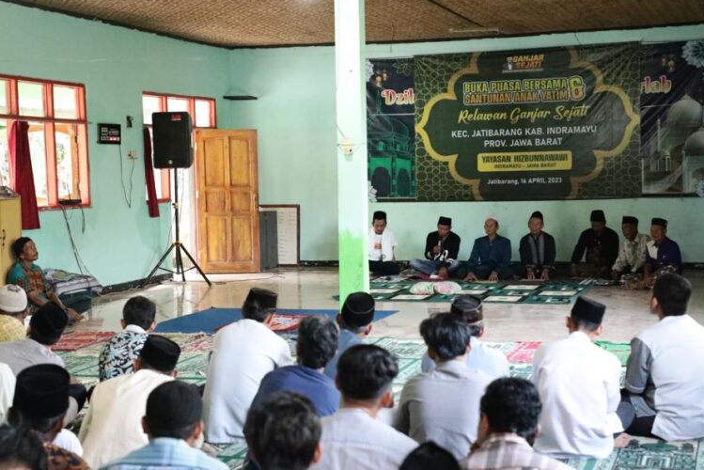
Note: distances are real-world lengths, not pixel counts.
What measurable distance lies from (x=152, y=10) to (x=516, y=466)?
8292mm

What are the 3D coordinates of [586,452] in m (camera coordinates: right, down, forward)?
(1.04, 0.97, 4.29)

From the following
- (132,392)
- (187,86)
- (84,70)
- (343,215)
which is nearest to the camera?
(132,392)

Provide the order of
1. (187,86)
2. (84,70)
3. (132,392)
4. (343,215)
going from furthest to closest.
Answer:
(187,86) > (84,70) > (343,215) > (132,392)

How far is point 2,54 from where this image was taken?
884 cm

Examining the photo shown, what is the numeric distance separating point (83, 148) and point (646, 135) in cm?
653

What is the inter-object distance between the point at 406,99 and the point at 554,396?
28.0 ft

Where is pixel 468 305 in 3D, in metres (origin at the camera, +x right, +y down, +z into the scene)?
(0.54, 0.33, 4.48)

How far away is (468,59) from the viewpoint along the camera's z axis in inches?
477

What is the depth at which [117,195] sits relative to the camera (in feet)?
34.8

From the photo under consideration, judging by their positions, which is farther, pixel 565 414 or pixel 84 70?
pixel 84 70

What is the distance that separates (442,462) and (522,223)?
33.5ft

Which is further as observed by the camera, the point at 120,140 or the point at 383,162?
the point at 383,162

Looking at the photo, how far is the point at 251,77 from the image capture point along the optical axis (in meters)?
13.0

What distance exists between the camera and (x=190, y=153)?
10762 mm

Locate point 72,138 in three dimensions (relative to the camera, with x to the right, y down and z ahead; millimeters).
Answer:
(-2918, -1007, 9986)

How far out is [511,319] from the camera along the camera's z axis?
27.3 ft

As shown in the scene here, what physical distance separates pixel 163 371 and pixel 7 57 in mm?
6065

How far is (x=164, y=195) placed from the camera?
38.7 ft

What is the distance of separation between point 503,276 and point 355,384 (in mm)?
8613

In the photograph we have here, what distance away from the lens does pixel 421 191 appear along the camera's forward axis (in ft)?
40.6

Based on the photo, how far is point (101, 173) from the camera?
406 inches
